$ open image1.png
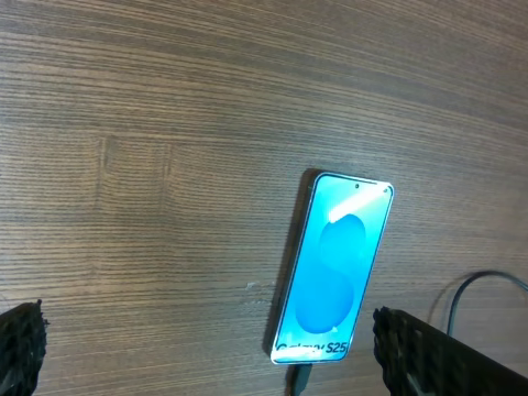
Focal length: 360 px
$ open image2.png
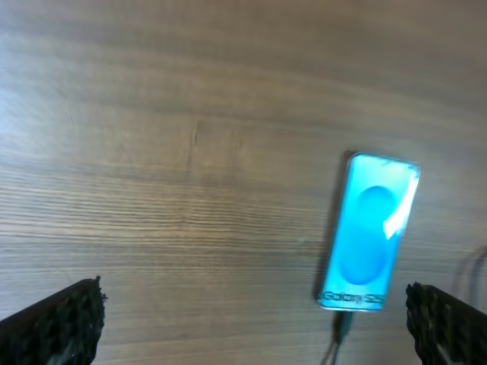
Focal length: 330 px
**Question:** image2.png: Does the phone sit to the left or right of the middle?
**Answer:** right

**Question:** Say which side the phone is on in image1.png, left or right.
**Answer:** right

